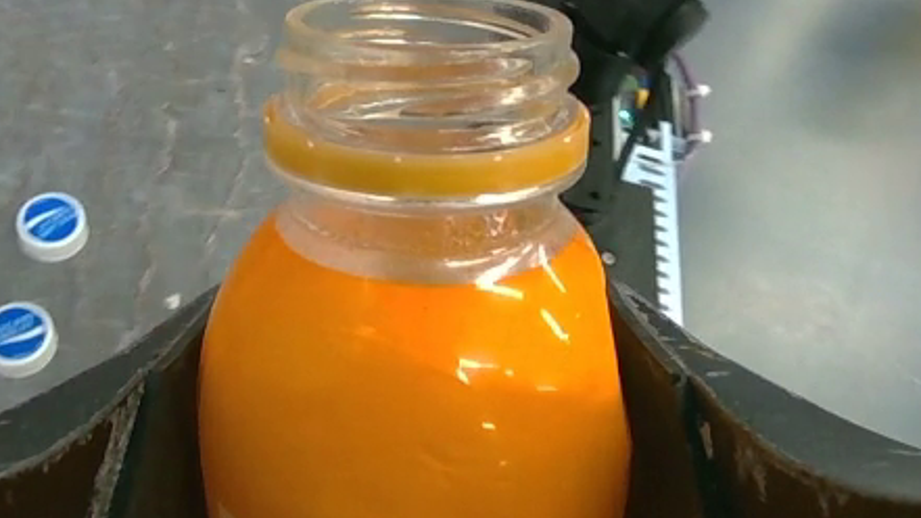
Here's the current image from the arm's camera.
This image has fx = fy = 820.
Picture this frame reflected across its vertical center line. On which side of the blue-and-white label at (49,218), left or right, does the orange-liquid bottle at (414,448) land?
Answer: Left
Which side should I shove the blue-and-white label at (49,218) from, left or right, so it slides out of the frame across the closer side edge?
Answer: Right
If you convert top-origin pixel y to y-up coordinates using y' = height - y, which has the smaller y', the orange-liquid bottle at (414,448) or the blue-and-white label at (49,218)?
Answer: The orange-liquid bottle
